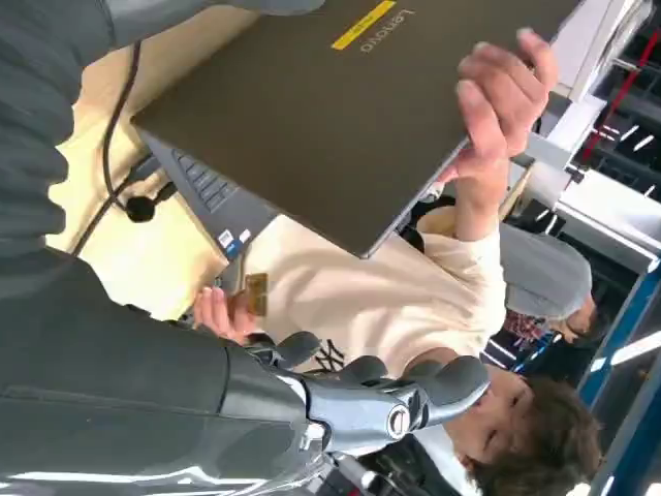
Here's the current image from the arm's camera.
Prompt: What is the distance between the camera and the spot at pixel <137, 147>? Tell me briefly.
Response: Depth: 40.0 cm.

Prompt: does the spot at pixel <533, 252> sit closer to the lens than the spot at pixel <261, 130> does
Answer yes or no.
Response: No

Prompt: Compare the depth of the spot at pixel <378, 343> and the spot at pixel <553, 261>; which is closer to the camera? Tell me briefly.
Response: Should be the spot at pixel <378, 343>.

